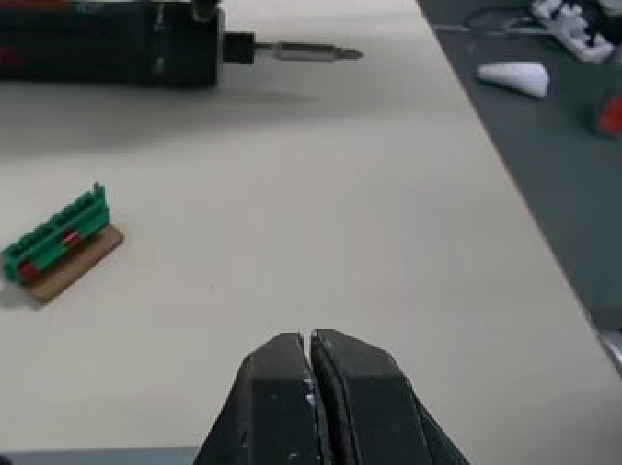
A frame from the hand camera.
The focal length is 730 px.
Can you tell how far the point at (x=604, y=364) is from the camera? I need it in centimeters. ~23.9 centimeters
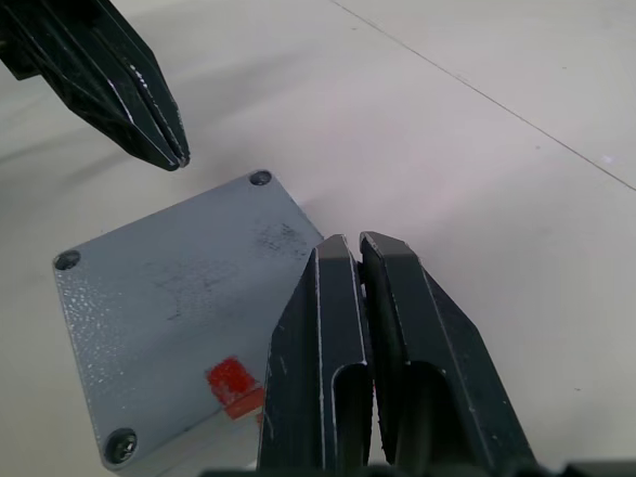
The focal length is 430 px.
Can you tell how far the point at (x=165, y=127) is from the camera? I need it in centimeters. ~13.6 centimeters
